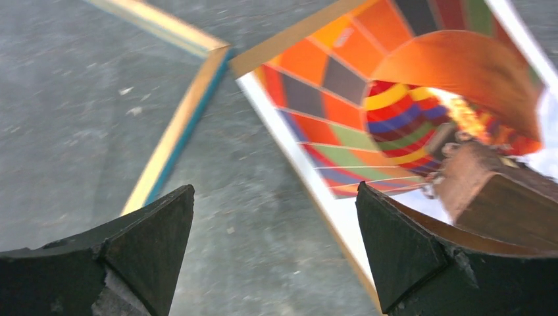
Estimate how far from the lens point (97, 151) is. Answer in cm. around 29.2 centimeters
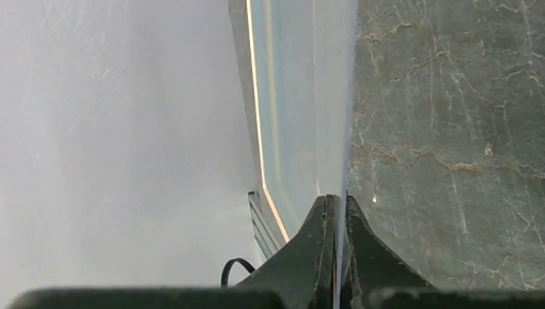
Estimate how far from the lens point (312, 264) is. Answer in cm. around 8.9 centimeters
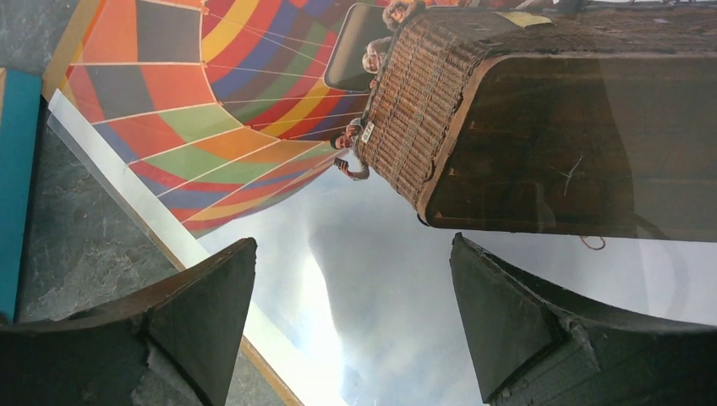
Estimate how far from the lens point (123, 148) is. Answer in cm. around 22.4 centimeters
